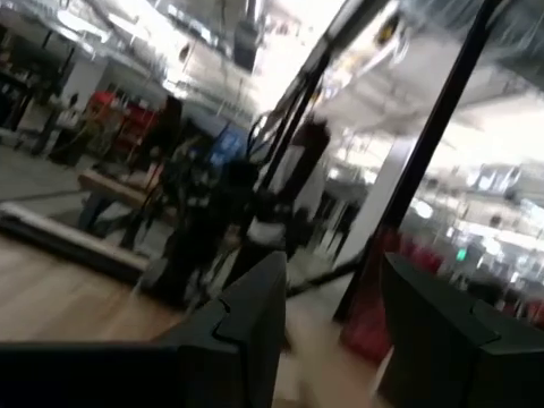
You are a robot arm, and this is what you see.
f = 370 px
Is it the surface at (400, 158) or the surface at (141, 102) that's farther from the camera?
the surface at (141, 102)
How far is the surface at (385, 30) from where the picture was taken? No need to be exact.
roughly 3.4 m
How far is the surface at (141, 102) to the surface at (85, 274)? No need to be exact.
roughly 5.3 m
depth from camera for the surface at (112, 39)
No need to be exact.
roughly 5.4 m
